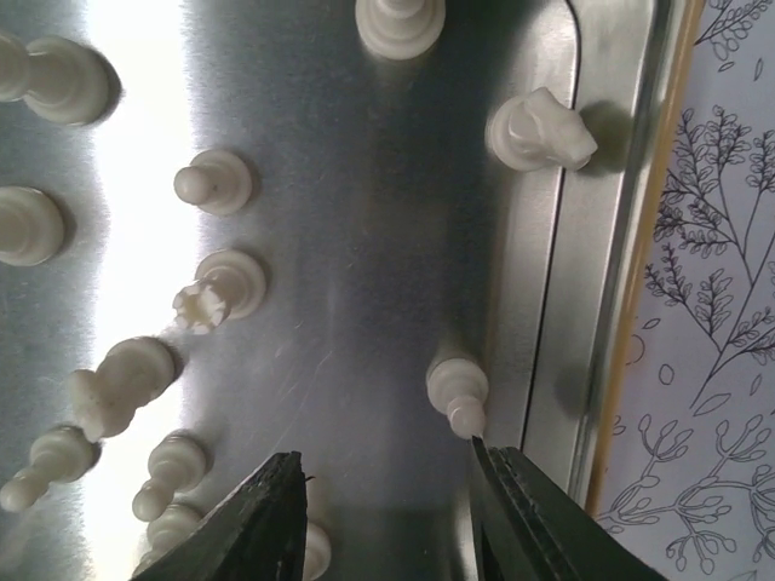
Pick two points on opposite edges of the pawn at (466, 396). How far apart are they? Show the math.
True size: about 1.5 cm
Opposite edges: (433, 405), (488, 391)
Size in pixels = sqrt((488 - 433)^2 + (405 - 391)^2) = 57 px
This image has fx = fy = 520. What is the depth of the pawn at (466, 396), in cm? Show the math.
Depth = focal length * true size / size in pixels = 520 * 1.5 / 57 = 13.7 cm
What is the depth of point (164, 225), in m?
0.130
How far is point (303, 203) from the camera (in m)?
0.129
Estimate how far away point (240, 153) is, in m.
0.126
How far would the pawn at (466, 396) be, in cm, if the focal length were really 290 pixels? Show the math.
Depth = focal length * true size / size in pixels = 290 * 1.5 / 57 = 7.6 cm
